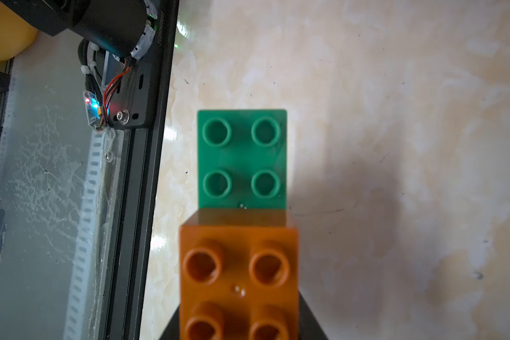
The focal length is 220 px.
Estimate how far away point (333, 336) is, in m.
0.127
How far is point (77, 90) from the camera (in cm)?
31.1
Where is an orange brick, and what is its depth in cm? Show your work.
Pixel: (239, 245)
Edges: (180, 283), (297, 283)
Span in the image = 297 - 180 = 117 px
True span ≈ 3.2 cm
Depth = focal length · true span / span in the image = 220 · 3.2 / 117 = 6.0 cm
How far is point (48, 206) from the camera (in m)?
0.317
